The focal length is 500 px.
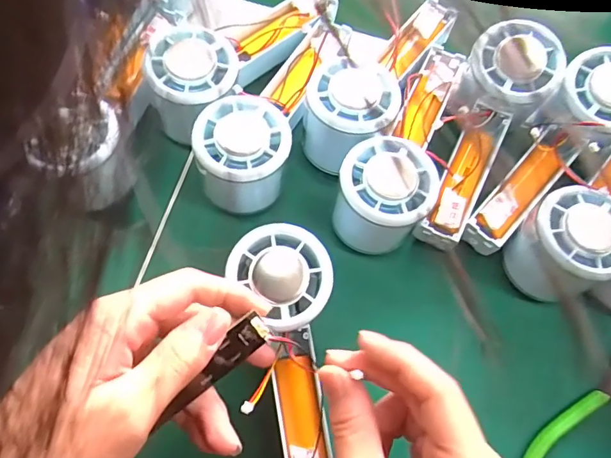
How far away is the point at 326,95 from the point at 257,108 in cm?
4.3

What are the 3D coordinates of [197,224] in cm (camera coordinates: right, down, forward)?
(-7.5, -0.3, 35.1)

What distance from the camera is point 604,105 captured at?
31.6 centimetres

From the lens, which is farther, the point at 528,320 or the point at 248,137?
the point at 528,320

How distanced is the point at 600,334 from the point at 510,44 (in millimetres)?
196

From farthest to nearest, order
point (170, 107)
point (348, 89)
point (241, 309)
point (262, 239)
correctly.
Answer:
point (170, 107) > point (348, 89) > point (262, 239) > point (241, 309)

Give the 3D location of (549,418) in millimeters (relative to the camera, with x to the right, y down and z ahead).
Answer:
(151, 117, 310)

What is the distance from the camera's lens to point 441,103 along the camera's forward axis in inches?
13.40

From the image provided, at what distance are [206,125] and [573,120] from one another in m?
0.23

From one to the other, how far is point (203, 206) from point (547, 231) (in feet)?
0.73

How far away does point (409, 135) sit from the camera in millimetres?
325

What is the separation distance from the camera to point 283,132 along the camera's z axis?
0.995 feet

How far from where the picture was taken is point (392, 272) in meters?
0.34

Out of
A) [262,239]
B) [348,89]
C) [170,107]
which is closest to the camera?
[262,239]

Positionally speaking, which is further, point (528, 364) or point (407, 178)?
point (528, 364)

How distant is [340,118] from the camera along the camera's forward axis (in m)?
0.30

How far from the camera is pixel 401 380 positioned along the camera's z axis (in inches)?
8.85

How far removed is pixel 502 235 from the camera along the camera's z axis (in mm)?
320

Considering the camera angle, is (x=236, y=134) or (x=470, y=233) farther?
(x=470, y=233)

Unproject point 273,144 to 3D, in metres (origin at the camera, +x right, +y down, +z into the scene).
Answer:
(-0.019, -0.050, 0.301)

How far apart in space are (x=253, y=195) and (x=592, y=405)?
250 millimetres

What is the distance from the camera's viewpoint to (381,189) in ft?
0.95

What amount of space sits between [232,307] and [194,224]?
0.12 m
